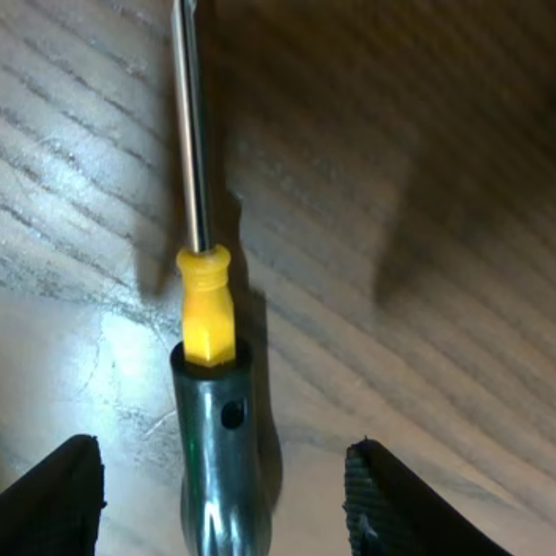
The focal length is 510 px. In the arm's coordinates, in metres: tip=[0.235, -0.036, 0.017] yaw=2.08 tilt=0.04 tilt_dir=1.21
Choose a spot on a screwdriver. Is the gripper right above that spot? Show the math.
Screwdriver: at (226, 511)
Where the gripper would land: (220, 416)
Gap right in the picture ≈ 0.001 m
Gap up in the picture ≈ -0.027 m
Picture right, in the arm's axes = (cos(yaw), sin(yaw)) = (cos(2.08), sin(2.08)) = (-0.487, 0.873)
Picture up, in the arm's axes = (-sin(yaw), cos(yaw)) = (-0.873, -0.487)
Move = gap right · picture right + gap up · picture up = 0.001 · (-0.487, 0.873) + (-0.027) · (-0.873, -0.487) = (0.023, 0.014) m
Target = tip + move = (0.235, -0.036) + (0.023, 0.014) = (0.258, -0.022) m
Distance to move = √(0.023² + 0.014²) = 0.027 m
Lined up (within 0.02 m)? 0.027 ≥ 0.02, so no
